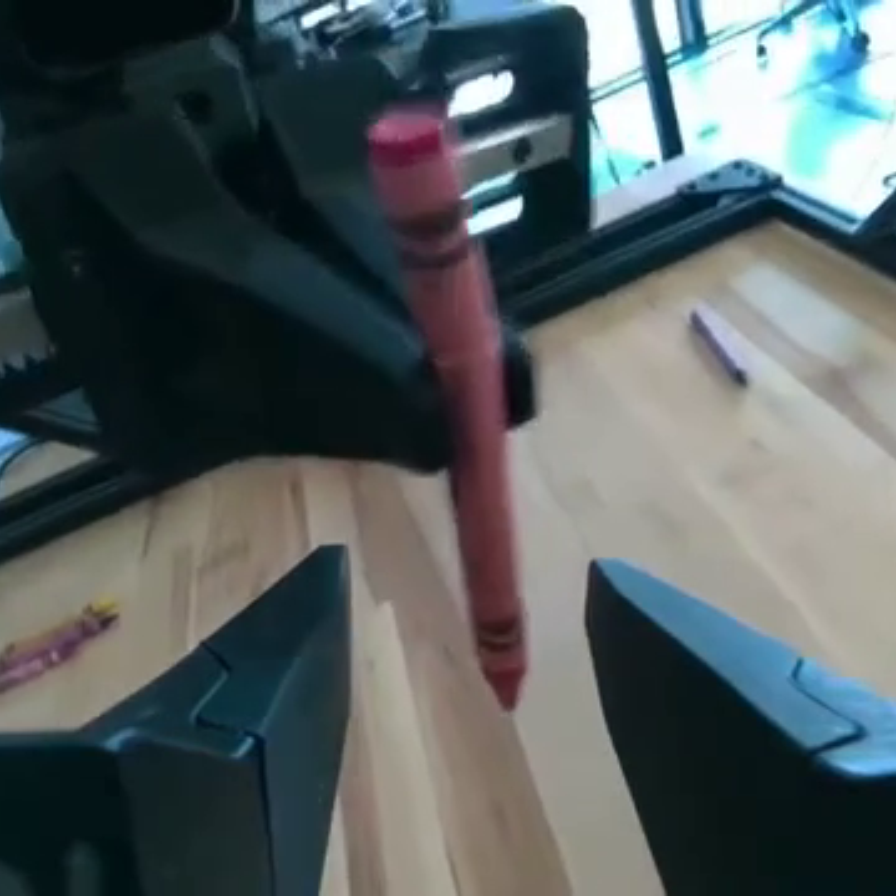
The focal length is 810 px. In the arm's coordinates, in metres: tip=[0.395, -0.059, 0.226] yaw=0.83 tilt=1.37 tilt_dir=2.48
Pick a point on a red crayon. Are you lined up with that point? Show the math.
Red crayon: pixel (449, 374)
Spot straight below the gripper: (492, 585)
Error right in the picture ≈ 0.006 m, after correcting for the viewing angle (in raw pixels, the point is left of the landing spot)
Error up in the picture ≈ 0.003 m
Picture right, in the arm's axes = (cos(yaw), sin(yaw)) = (cos(0.83), sin(0.83)) = (0.675, 0.738)
Picture up, in the arm's axes = (-sin(yaw), cos(yaw)) = (-0.738, 0.675)
Move = error right × picture right + error up × picture up = 0.006 × (0.675, 0.738) + 0.003 × (-0.738, 0.675) = (0.002, 0.006) m
New position = tip + move = (0.395, -0.059) + (0.002, 0.006) = (0.397, -0.053) m
Distance to move = √(0.002² + 0.006²) = 0.006 m
Lined up (within 0.02 m)? 0.006 < 0.02, so yes
